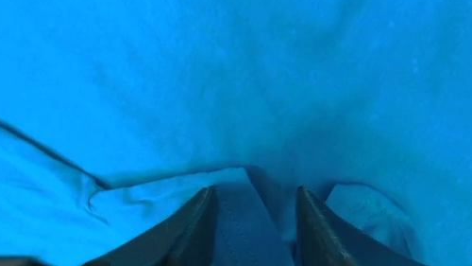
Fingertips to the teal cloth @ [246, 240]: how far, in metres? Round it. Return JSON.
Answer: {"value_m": 0.02}
